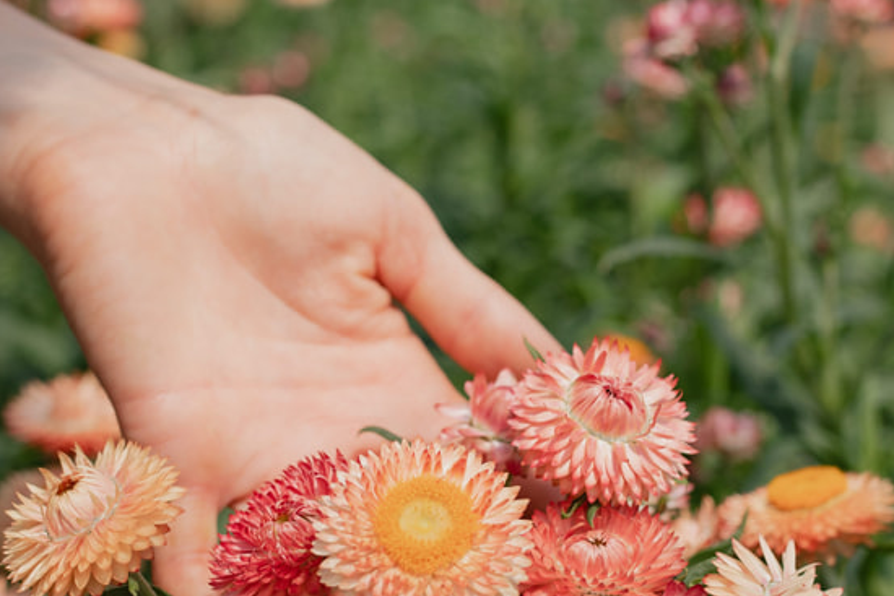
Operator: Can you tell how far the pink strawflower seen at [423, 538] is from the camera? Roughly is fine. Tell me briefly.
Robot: 15 inches, roughly.
